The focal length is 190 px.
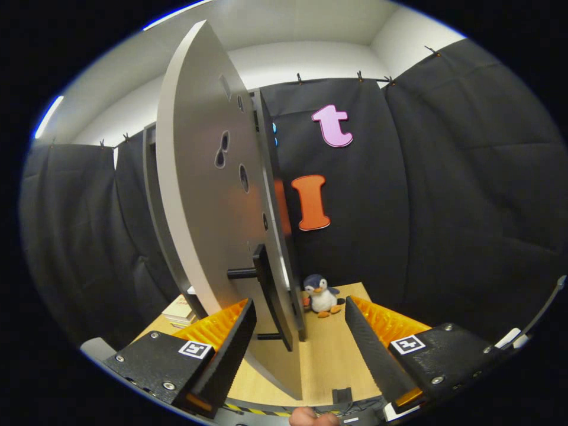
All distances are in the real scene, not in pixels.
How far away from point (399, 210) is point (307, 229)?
1.593 ft

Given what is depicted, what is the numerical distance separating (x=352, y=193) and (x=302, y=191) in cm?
24.0

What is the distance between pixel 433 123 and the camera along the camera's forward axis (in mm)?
622

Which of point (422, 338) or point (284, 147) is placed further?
point (284, 147)

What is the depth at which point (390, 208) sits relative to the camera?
0.860 metres

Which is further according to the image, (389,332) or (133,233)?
(133,233)

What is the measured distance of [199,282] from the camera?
0.405 feet

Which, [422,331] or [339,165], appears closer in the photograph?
[422,331]

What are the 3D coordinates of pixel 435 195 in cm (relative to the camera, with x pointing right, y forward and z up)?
(72.0, 72.2, 10.7)

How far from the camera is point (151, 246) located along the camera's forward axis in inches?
39.64

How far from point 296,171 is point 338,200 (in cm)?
25.3

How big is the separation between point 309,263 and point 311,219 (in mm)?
261

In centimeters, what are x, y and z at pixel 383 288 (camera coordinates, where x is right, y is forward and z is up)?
(57.0, 93.5, -49.9)

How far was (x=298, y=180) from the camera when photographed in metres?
0.897

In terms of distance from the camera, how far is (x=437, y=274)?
732 mm

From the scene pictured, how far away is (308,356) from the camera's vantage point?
0.453 metres

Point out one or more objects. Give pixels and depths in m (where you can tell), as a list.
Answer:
- cabinet door (199, 196)
- pale wood-grain table (329, 361): 0.415 m
- plush penguin (323, 294): 0.679 m

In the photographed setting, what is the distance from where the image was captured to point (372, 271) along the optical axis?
921mm
